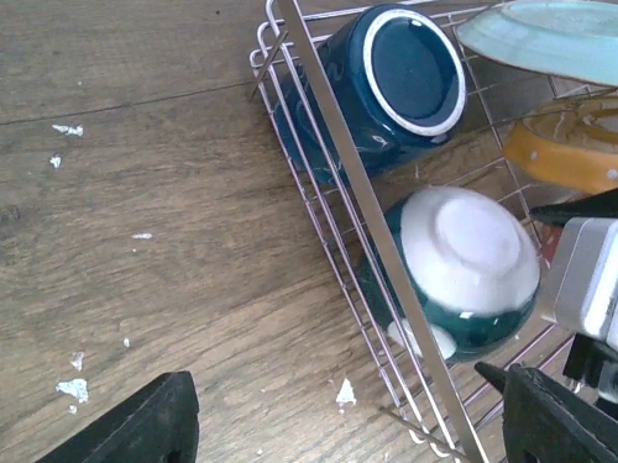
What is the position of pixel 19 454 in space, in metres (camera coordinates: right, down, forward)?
(-0.140, 0.108, 0.246)

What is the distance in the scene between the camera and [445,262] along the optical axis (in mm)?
268

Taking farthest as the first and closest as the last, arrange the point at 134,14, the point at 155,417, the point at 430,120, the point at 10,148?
1. the point at 134,14
2. the point at 10,148
3. the point at 430,120
4. the point at 155,417

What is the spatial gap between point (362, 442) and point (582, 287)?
219mm

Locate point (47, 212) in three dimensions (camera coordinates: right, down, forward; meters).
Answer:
(-0.138, -0.010, 0.267)

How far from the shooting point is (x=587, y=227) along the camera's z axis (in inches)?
6.51

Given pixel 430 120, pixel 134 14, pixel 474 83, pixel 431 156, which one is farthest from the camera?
pixel 474 83

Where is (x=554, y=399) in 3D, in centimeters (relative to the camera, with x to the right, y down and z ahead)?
(3.8, 2.6, 7.3)

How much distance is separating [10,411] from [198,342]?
94mm

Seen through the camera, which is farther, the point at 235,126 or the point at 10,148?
the point at 235,126

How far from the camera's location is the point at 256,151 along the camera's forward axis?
328mm

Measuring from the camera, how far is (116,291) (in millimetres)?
276

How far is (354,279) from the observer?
32.1 centimetres

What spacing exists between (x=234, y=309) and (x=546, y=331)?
28.7 centimetres

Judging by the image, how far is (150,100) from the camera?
11.84 inches

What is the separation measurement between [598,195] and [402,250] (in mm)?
106

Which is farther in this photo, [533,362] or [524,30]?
[533,362]

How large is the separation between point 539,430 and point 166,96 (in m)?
0.287

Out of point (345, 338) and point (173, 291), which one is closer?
point (173, 291)

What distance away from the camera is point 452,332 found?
0.270 m

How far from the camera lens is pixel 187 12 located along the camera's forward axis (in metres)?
0.321

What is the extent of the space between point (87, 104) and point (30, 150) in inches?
1.58

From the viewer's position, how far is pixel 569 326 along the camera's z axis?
0.160m
